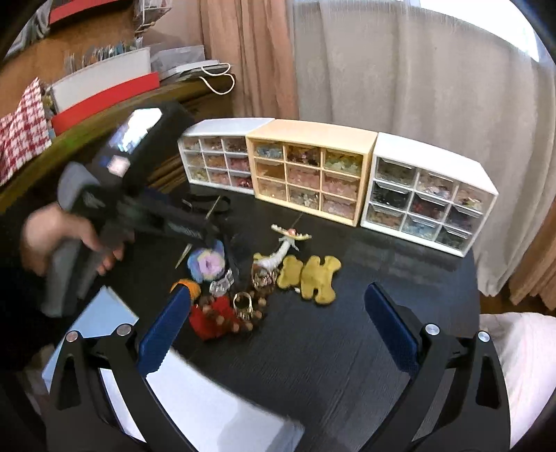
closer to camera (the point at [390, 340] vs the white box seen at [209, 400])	point at [390, 340]
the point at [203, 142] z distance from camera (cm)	36.3
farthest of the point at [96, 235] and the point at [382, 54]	point at [382, 54]
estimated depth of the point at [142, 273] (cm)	26.1
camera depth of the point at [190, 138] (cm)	37.0
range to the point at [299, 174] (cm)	30.7
